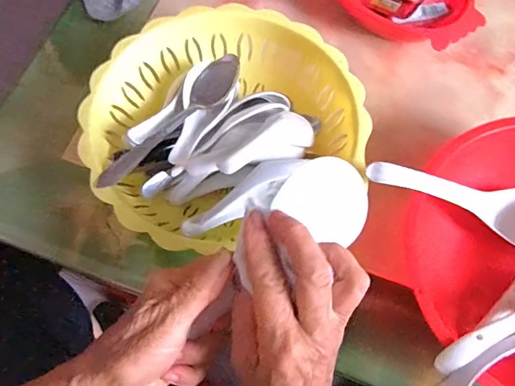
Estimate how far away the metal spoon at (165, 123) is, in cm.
40.7
